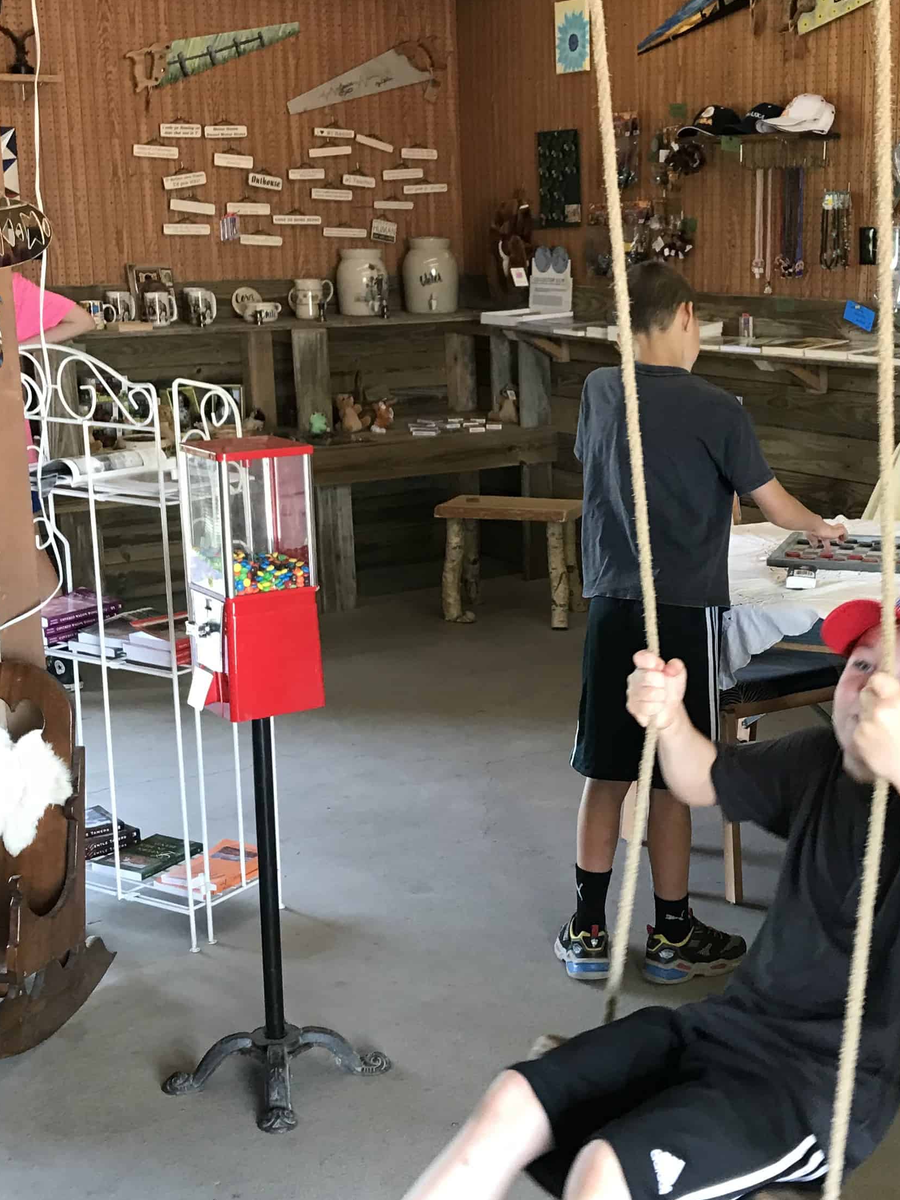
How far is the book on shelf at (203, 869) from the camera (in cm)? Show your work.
Endpoints: (151, 893), (255, 848)
Physical size ≈ 27.1 cm
Apparent size = √((255 - 151)² + (893 - 848)²) = 113 px
Focal length ≈ 1680 px
Distance from the camera = focal length · physical size / apparent size = 1680 · 27.1 / 113 = 402.9 cm
